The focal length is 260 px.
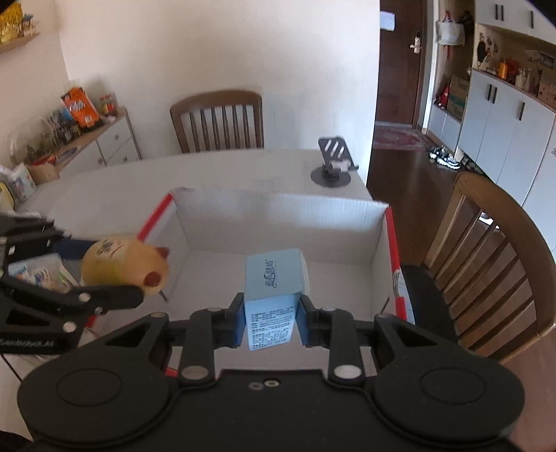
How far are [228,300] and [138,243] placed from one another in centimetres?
18.4

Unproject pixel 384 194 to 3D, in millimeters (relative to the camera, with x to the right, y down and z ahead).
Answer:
(790, -307, 1710)

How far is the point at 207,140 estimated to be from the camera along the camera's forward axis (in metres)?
1.240

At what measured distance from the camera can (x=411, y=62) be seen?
2.064 metres

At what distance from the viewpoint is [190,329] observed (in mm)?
78

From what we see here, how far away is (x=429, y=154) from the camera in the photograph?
209.7 cm

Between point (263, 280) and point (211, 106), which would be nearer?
point (263, 280)

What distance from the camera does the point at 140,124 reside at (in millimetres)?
1181

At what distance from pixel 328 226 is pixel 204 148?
3.746ft

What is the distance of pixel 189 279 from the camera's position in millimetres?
352

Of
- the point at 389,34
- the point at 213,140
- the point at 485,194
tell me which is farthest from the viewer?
the point at 389,34

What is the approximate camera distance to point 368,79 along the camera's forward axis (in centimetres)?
100.4

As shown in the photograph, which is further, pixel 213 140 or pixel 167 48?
pixel 213 140

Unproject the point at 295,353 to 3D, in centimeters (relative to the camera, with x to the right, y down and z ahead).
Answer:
(2.5, 13.0, 26.9)

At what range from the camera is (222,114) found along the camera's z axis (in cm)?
115.7

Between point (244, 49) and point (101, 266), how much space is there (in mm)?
1173

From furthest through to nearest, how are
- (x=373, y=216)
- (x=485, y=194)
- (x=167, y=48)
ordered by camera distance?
1. (x=167, y=48)
2. (x=485, y=194)
3. (x=373, y=216)

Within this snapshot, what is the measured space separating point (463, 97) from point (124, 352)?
2.703m

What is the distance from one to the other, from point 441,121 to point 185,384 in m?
3.004

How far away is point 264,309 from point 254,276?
0.016 metres

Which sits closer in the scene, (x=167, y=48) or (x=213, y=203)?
(x=213, y=203)

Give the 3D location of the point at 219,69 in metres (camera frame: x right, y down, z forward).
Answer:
(-0.250, -0.786, 1.003)

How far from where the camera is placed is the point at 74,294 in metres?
0.114
